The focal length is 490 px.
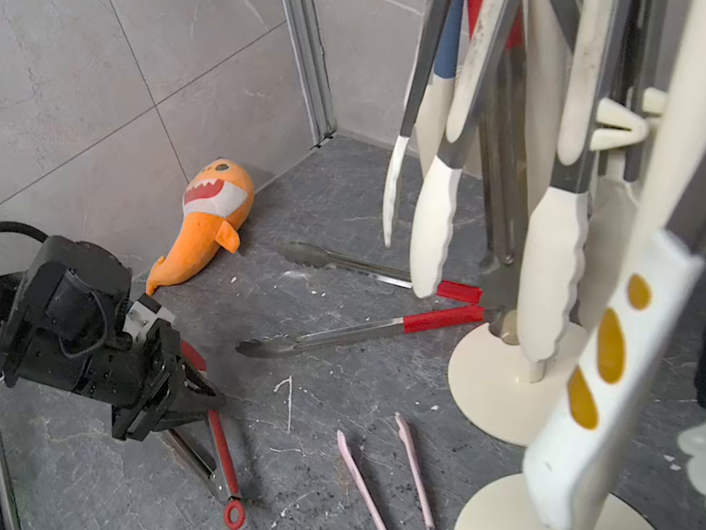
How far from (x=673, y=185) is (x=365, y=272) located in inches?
19.56

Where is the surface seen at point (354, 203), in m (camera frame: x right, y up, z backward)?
(-0.007, 0.080, -0.747)

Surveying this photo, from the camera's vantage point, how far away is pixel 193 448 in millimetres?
481

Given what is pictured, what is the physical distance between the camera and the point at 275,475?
1.477 feet

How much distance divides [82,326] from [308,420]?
0.252 m

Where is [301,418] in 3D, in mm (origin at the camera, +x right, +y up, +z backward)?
(-55, -149, -494)

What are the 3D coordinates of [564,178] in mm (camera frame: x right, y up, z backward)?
(92, 35, -260)

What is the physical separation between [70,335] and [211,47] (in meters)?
0.584

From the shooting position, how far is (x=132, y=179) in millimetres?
753

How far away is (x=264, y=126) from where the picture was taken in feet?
2.907

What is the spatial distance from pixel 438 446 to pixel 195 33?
2.127ft

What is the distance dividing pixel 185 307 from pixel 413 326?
0.316 m

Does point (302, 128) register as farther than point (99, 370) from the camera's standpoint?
Yes

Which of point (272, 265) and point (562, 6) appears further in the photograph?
point (272, 265)

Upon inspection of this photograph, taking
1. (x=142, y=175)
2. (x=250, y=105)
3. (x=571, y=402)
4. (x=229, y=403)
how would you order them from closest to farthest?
1. (x=571, y=402)
2. (x=229, y=403)
3. (x=142, y=175)
4. (x=250, y=105)

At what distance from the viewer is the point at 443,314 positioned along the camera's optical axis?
547 mm

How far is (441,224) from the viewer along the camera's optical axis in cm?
29.6

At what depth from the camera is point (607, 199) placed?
0.905 feet

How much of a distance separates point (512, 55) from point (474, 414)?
29.0cm

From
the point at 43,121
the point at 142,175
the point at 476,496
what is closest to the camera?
the point at 476,496

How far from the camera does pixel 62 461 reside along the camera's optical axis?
0.499 meters

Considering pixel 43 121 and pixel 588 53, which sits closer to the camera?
pixel 588 53

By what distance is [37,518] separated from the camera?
0.448 meters
